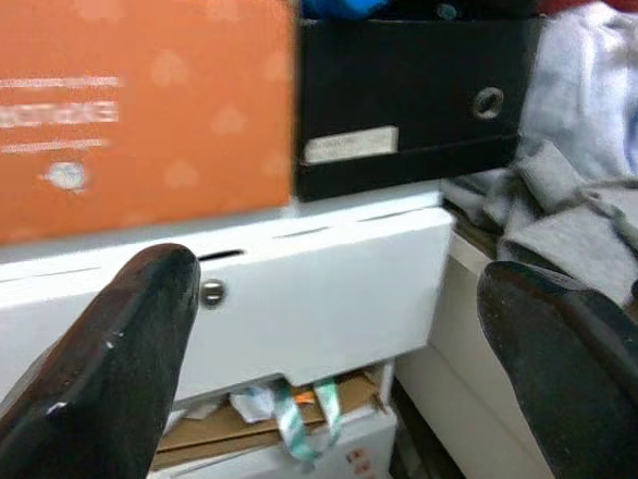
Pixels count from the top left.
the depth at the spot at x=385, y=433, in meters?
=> 0.523 m
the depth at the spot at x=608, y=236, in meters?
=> 0.287 m
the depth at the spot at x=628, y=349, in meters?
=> 0.063 m
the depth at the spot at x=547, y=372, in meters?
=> 0.076 m
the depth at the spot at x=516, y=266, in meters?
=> 0.093 m
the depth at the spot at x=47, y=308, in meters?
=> 0.275 m
